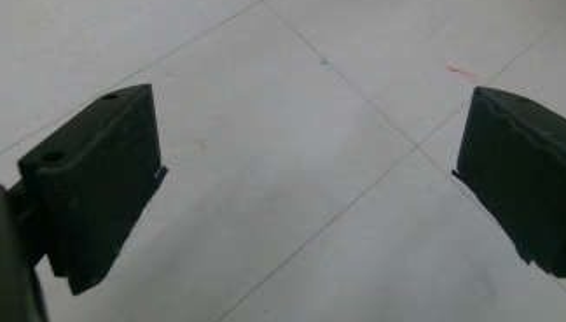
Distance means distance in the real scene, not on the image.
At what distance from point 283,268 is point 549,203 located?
7.6cm

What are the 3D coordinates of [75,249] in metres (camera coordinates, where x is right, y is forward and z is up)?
(-0.038, 0.071, -0.016)

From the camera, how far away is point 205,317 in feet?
0.378

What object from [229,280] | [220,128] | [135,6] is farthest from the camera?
[135,6]

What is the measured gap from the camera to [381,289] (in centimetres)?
12.1

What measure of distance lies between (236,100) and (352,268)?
0.243 ft

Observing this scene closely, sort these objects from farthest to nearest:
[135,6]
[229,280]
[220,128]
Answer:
[135,6] → [220,128] → [229,280]

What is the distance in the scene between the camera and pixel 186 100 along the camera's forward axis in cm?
14.5

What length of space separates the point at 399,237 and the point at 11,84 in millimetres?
155

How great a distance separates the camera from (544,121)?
0.241ft

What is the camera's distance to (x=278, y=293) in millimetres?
119

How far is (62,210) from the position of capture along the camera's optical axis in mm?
67

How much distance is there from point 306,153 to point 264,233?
0.033 meters

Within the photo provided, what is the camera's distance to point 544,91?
0.152m

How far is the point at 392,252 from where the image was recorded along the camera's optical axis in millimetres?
125

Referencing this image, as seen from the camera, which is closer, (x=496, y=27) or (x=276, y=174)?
(x=276, y=174)

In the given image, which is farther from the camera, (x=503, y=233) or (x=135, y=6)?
(x=135, y=6)

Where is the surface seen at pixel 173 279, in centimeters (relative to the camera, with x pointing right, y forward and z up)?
(-3.4, 12.0, -3.6)

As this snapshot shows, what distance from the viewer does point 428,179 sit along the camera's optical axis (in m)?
0.136

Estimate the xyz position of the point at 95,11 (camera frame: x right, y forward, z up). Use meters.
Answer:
(-0.081, 0.161, 0.065)

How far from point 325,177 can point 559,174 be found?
7.7 cm

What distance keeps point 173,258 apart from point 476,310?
9.6cm

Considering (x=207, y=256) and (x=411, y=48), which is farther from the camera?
(x=411, y=48)
